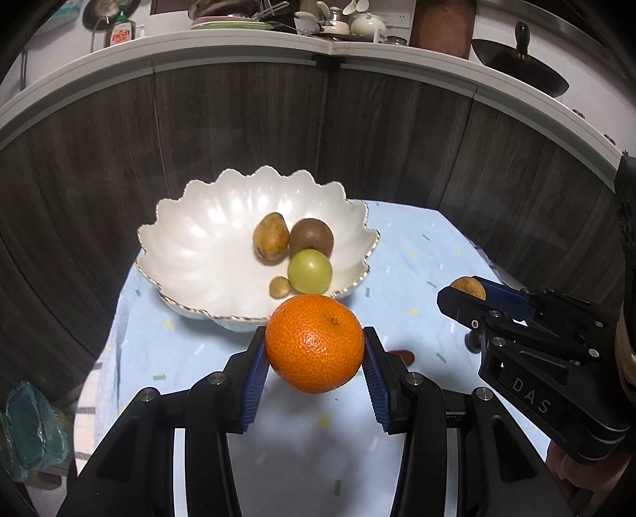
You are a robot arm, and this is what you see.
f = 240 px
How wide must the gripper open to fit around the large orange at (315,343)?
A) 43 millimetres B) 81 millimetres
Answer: A)
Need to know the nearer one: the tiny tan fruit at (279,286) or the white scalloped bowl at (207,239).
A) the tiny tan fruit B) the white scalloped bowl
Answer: A)
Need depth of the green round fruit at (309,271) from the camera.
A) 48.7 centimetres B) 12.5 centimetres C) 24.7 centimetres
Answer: C)
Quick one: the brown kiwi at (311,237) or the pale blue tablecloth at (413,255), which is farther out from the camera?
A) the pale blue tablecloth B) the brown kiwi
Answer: A)
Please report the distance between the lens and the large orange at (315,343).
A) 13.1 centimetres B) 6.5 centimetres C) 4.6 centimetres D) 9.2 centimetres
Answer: D)
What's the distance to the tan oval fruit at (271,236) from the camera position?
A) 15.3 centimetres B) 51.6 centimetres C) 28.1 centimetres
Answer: C)
